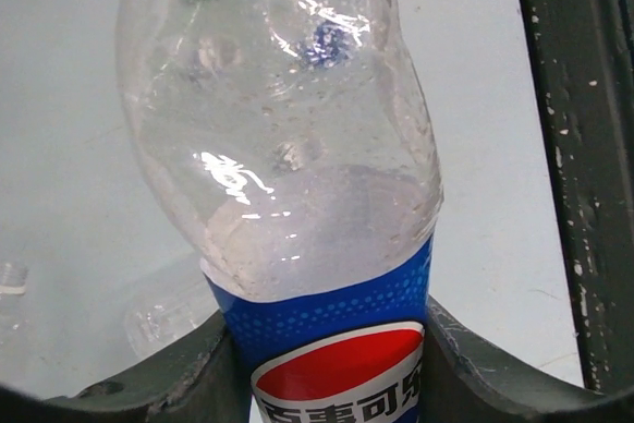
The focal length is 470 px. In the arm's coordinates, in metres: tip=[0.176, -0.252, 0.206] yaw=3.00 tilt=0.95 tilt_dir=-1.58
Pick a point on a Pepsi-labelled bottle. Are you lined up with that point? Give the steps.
Pepsi-labelled bottle: pixel (320, 240)
Where the gripper would land if it went straight down: (337, 297)
Error right in the image ≈ 0.009 m (as if seen from straight overhead; perspective puts the point's pixel left of the landing spot)
Error up in the image ≈ 0.014 m
Image right, in the arm's axes = (cos(yaw), sin(yaw)) = (cos(3.00), sin(3.00)) = (-0.990, 0.141)
Image up, in the arm's axes = (-sin(yaw), cos(yaw)) = (-0.141, -0.990)
Move = error right × image right + error up × image up = 0.009 × (-0.990, 0.141) + 0.014 × (-0.141, -0.990) = (-0.011, -0.013) m
Goal = tip + move = (0.176, -0.252) + (-0.011, -0.013) = (0.165, -0.265) m
Distance to move = √((-0.011)² + (-0.013)²) = 0.017 m
Lined up (within 0.02 m)? 0.017 < 0.02, so yes
